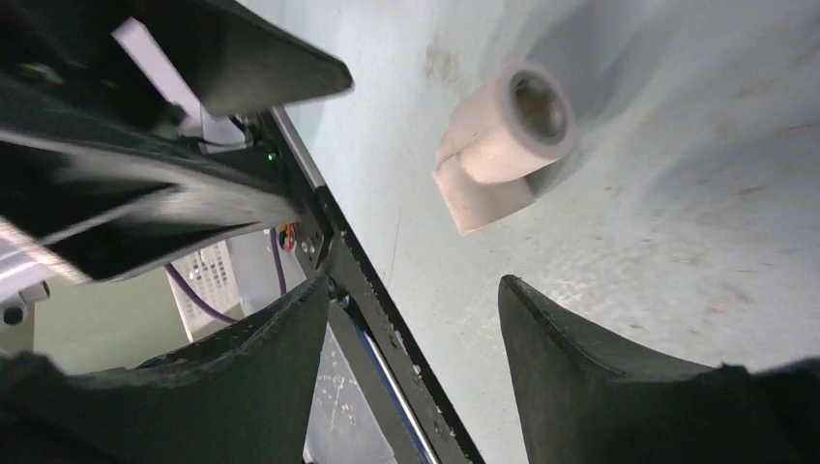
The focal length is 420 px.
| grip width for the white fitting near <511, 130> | 3.5cm |
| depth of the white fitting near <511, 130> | 13.3cm |
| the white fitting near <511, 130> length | 5.7cm |
